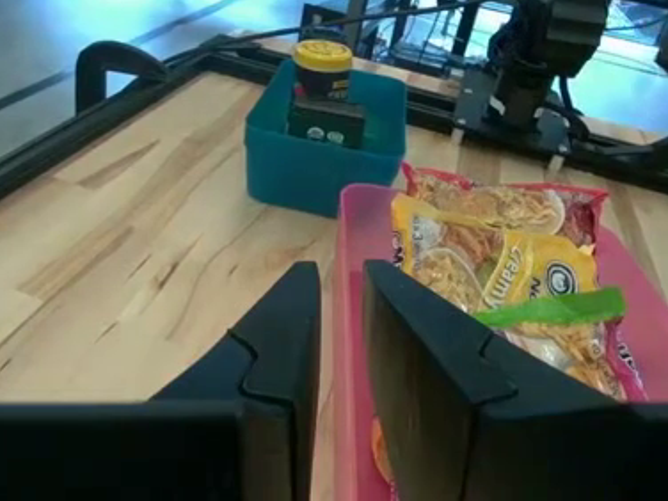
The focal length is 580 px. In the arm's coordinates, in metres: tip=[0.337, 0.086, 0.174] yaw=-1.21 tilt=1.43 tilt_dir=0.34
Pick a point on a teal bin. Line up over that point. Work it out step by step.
Teal bin: pixel (301, 171)
Spot straight below the gripper: below the image
Gap right in the image ~ 0.013 m
Gap up in the image ~ 0.315 m
Image right, in the arm's axes = (cos(yaw), sin(yaw)) = (cos(-1.21), sin(-1.21)) = (0.353, -0.936)
Image up, in the arm's axes = (-sin(yaw), cos(yaw)) = (0.936, 0.353)
Move = gap right * image right + gap up * image up = 0.013 * (0.353, -0.936) + 0.315 * (0.936, 0.353) = (0.299, 0.099) m
Goal = tip + move = (0.337, 0.086) + (0.299, 0.099) = (0.636, 0.185) m
Distance to move = sqrt(0.299**2 + 0.099**2) = 0.315 m
Lined up already (within 0.02 m)? 0.315 >= 0.02, so no
